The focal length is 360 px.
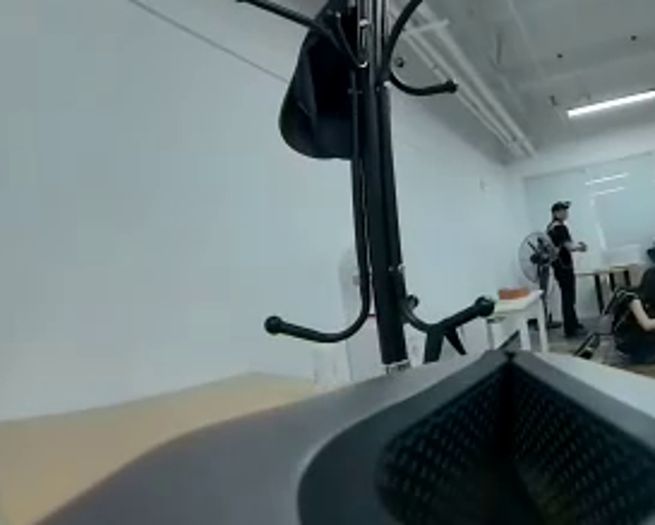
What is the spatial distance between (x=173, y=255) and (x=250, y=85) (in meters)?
0.844

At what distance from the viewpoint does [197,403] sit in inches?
48.06

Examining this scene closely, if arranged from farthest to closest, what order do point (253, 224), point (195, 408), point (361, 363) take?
point (361, 363), point (253, 224), point (195, 408)

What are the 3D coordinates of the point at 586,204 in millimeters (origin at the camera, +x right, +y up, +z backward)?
(3281, 652, -3834)

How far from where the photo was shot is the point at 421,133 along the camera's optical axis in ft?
9.366

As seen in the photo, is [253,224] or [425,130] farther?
[425,130]

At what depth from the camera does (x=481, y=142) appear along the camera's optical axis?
3.927 m

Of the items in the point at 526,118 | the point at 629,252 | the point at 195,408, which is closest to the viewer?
the point at 195,408

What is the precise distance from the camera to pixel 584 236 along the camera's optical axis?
3.888 meters

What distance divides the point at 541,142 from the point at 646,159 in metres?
1.521

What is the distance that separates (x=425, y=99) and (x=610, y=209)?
2943 millimetres

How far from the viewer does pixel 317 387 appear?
3.799ft

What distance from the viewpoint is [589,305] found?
11.964ft

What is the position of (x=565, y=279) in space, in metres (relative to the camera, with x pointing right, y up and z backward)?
(2.599, -0.303, -3.540)

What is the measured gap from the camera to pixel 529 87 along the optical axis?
12.795ft

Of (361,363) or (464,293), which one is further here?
(464,293)

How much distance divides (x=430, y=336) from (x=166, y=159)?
4.362ft

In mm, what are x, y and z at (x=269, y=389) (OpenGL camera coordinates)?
(-205, -422, -1315)

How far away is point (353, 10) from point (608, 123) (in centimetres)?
489.6

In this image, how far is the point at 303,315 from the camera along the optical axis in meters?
1.866

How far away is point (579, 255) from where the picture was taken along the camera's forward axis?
390.4 centimetres

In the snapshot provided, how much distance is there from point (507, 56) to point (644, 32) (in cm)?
176.1

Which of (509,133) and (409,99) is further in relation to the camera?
(509,133)
